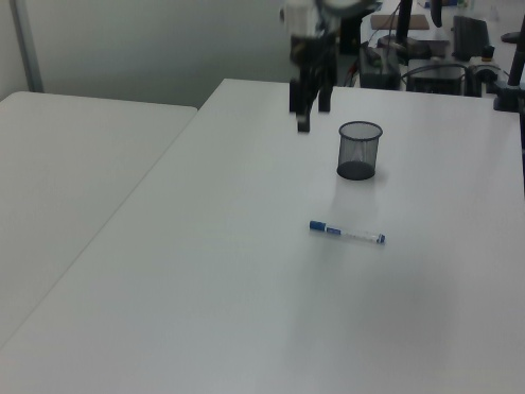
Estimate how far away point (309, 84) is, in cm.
109.5
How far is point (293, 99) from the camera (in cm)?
109.0
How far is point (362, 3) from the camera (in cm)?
90.2
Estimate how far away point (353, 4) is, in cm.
90.4
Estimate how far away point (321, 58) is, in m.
1.071
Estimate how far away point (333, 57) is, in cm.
108.4
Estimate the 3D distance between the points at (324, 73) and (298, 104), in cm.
7.0
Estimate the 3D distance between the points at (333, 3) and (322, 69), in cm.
21.5
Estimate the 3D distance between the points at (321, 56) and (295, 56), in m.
0.045
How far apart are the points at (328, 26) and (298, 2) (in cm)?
6.1
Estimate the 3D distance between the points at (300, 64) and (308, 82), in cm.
3.2
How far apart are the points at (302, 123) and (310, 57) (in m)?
0.111
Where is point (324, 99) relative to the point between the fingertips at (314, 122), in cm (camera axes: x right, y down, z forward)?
2.0, -4.5, 1.3
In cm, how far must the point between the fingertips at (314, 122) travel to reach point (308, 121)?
5.6
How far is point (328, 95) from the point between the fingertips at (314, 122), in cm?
5.7
